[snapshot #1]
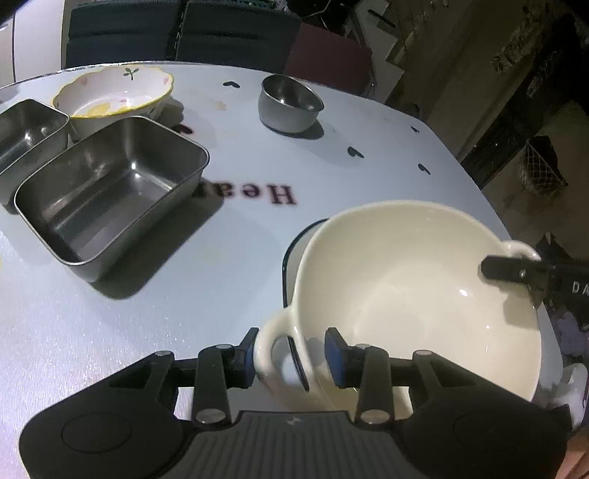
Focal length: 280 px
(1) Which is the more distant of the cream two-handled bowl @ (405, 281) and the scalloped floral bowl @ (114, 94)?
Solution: The scalloped floral bowl
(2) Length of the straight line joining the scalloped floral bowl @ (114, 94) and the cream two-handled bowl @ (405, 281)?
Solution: 15.5 in
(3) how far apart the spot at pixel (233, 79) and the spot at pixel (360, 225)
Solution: 14.4 in
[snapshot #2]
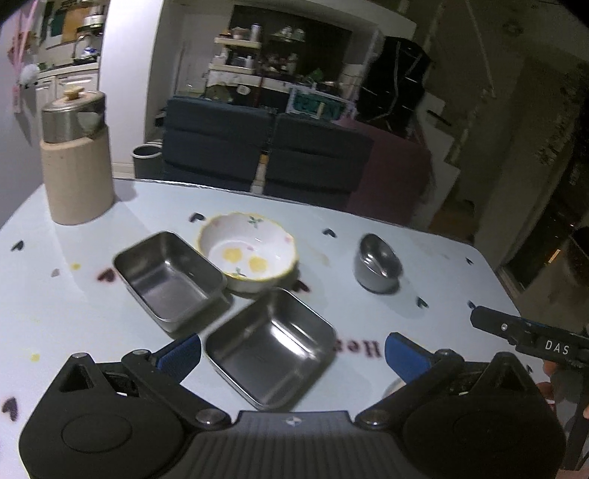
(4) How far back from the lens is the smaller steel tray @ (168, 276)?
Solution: 14.1 in
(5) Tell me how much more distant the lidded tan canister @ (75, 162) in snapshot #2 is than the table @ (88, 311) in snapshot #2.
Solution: 1.8 in
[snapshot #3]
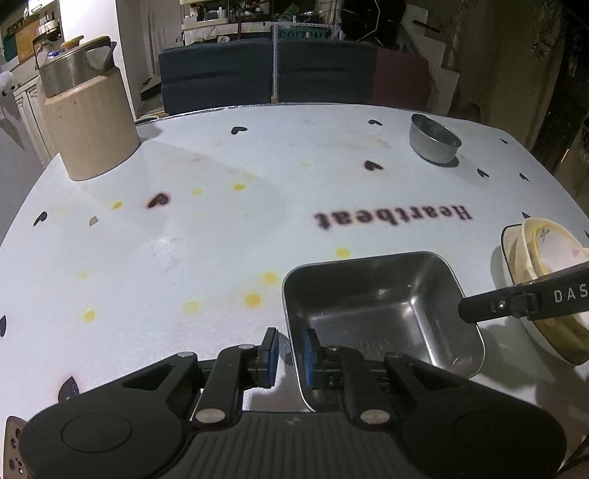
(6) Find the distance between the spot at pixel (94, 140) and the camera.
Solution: 12.2 in
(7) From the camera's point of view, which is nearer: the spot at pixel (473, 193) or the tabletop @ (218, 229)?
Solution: The tabletop @ (218, 229)
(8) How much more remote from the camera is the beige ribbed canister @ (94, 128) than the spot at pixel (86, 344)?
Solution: 4.6 in
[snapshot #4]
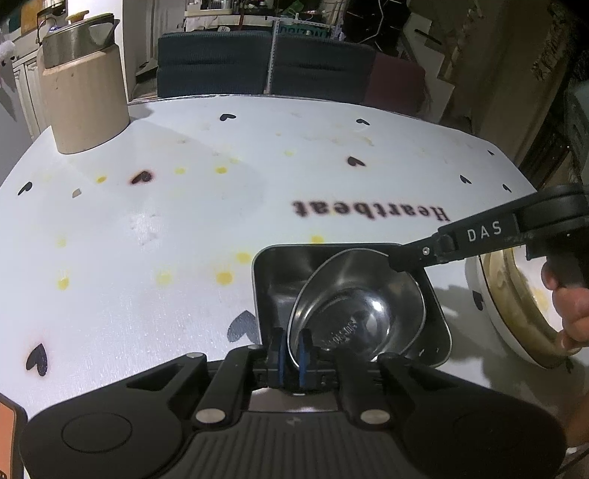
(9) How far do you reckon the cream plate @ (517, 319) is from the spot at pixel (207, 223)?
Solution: 12.3 in
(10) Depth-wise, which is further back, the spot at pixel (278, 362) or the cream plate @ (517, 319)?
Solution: The cream plate @ (517, 319)
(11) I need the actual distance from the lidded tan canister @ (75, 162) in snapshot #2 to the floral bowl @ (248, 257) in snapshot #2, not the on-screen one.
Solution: 12.7 in
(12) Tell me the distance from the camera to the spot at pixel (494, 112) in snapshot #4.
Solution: 78.4 in
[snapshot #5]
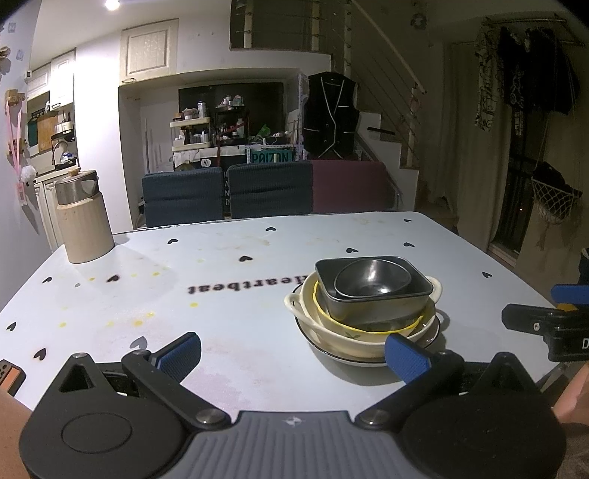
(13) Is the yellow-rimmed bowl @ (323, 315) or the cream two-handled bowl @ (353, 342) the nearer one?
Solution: The cream two-handled bowl
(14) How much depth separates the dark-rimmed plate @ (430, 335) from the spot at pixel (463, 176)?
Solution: 82.6 in
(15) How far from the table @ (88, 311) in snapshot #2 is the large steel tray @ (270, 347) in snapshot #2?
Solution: 9.5 in
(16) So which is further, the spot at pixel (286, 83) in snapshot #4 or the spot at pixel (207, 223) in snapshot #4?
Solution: The spot at pixel (286, 83) in snapshot #4
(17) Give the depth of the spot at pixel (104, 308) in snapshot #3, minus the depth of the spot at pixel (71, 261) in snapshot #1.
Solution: 2.5 in
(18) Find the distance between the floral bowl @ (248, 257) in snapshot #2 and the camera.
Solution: 16.6 in
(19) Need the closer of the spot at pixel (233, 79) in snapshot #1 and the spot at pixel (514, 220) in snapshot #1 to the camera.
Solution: The spot at pixel (233, 79) in snapshot #1
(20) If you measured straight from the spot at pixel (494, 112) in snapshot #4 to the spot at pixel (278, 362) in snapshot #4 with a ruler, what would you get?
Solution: 118.6 in
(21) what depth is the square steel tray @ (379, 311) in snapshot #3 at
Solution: 8.6 in
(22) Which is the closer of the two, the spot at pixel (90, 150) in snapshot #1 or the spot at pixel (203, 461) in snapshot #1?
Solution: The spot at pixel (203, 461) in snapshot #1
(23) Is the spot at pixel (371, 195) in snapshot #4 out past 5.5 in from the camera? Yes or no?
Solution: Yes
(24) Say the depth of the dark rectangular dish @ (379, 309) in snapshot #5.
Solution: 11.5 in
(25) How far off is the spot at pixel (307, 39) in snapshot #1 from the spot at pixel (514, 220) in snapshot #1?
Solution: 75.4 in
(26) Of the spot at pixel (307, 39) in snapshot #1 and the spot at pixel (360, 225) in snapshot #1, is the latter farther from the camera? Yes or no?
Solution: No
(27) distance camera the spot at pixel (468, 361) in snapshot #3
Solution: 6.4 in
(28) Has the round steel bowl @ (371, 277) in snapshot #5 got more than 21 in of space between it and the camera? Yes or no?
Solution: No
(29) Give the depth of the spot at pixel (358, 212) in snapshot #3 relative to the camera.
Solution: 12.2 in
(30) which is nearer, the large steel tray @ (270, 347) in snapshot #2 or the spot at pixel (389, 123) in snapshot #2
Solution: The large steel tray @ (270, 347) in snapshot #2
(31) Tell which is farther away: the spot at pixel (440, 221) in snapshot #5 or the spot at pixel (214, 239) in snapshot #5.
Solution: The spot at pixel (440, 221) in snapshot #5
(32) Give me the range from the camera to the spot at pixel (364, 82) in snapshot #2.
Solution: 62.9 in
